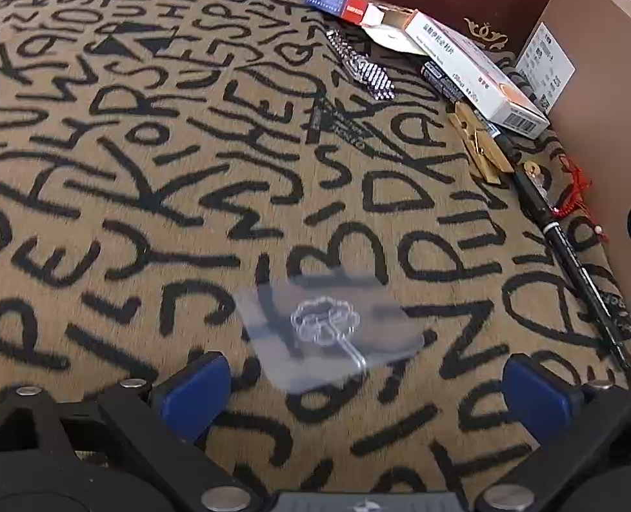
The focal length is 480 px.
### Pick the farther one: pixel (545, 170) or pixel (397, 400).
pixel (545, 170)

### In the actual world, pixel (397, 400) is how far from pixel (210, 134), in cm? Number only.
15.9

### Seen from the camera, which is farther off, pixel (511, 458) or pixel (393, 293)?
pixel (393, 293)

